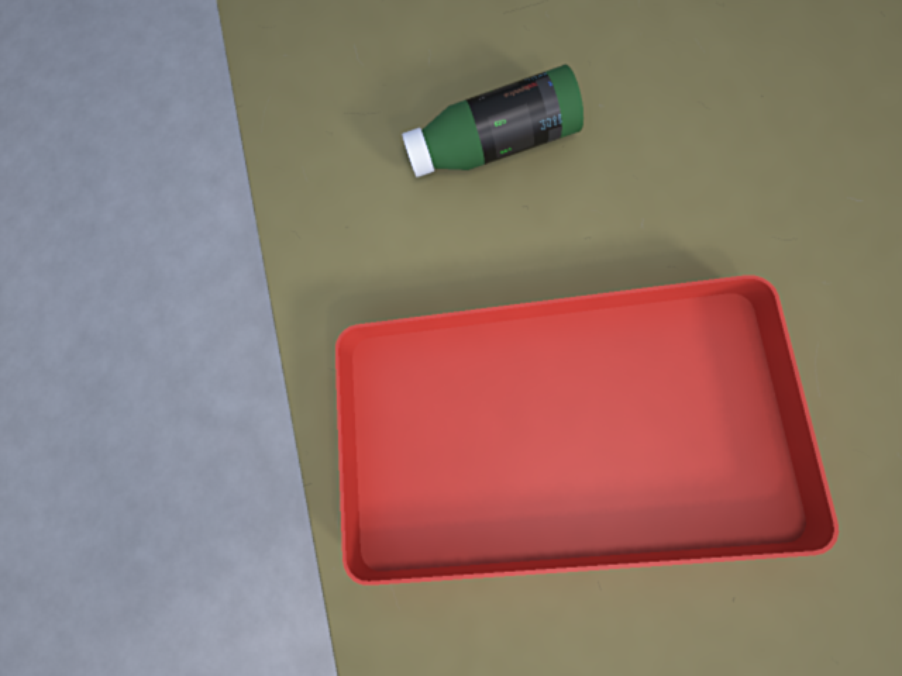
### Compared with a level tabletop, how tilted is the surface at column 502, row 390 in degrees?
0°.

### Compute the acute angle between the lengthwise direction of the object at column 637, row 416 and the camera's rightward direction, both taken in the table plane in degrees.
5°.

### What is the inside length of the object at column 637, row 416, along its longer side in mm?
260 mm.

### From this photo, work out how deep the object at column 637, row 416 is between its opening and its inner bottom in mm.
27 mm.

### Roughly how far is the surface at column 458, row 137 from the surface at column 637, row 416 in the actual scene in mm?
211 mm.

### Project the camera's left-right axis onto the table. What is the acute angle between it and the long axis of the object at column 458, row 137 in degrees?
17°.

